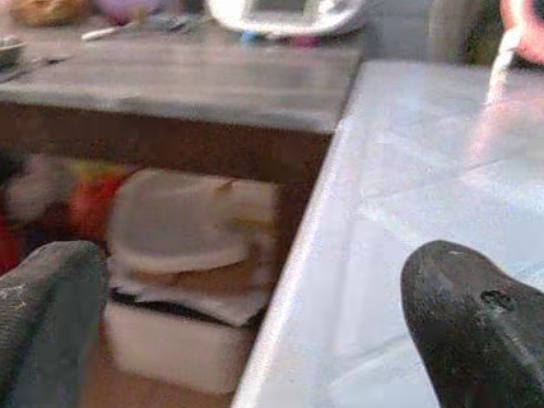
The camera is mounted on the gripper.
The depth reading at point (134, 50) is 799 mm.
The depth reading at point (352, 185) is 363 mm.
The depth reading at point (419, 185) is 370 mm.
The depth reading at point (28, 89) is 587 mm.
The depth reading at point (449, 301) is 86 mm.
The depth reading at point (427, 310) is 95 mm.
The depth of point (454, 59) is 978 mm.
